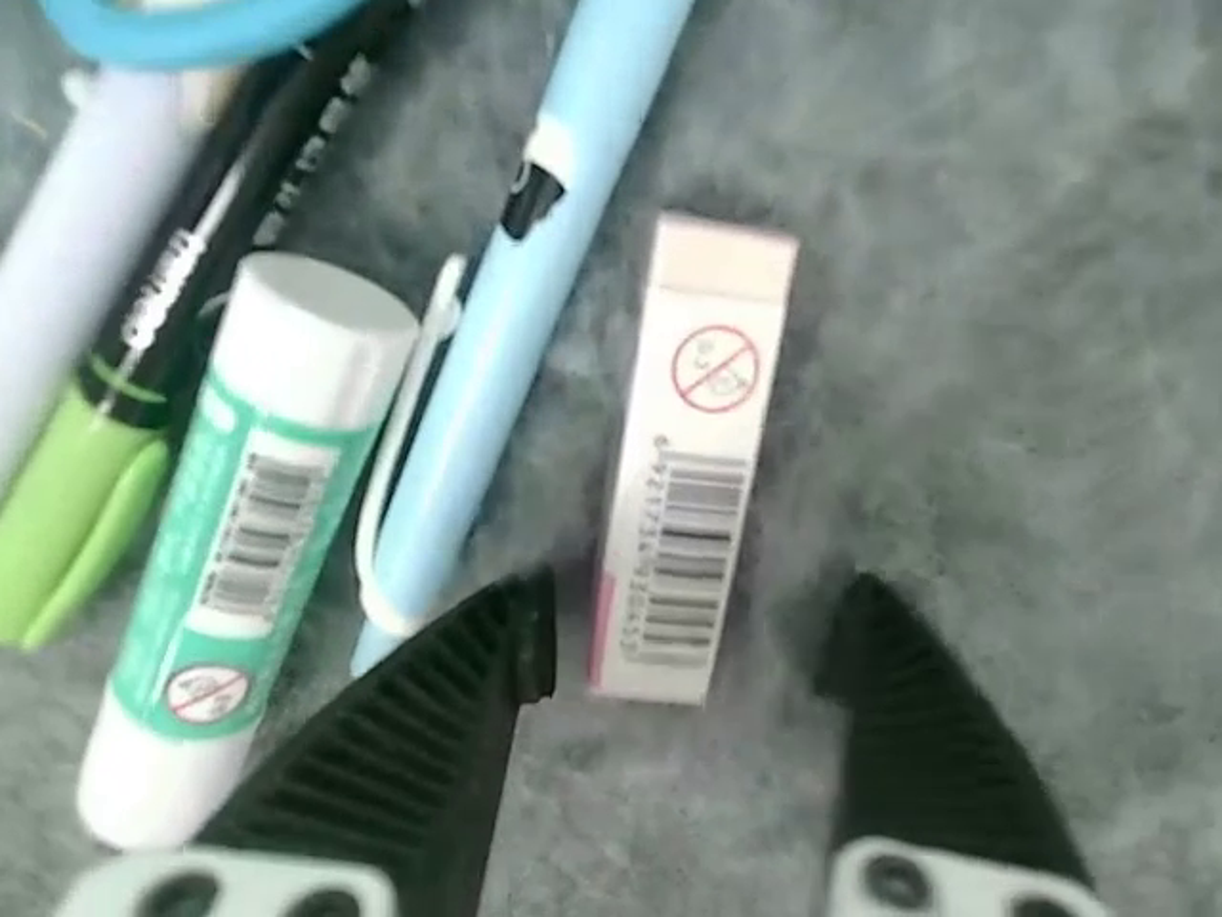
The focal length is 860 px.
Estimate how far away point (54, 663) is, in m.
0.124
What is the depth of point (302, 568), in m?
0.106
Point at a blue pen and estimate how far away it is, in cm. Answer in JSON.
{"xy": [545, 268], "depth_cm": 9.6}
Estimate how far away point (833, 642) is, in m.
0.117
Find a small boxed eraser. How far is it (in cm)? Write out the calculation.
Position in the image: (688, 505)
Endpoints: (643, 702), (729, 226)
Apparent size = √((729 − 643)² + (702 − 226)²) = 484 px
True size ≈ 6.4 cm
Depth = focal length × true size / apparent size = 860 × 6.4 / 484 = 11.4 cm
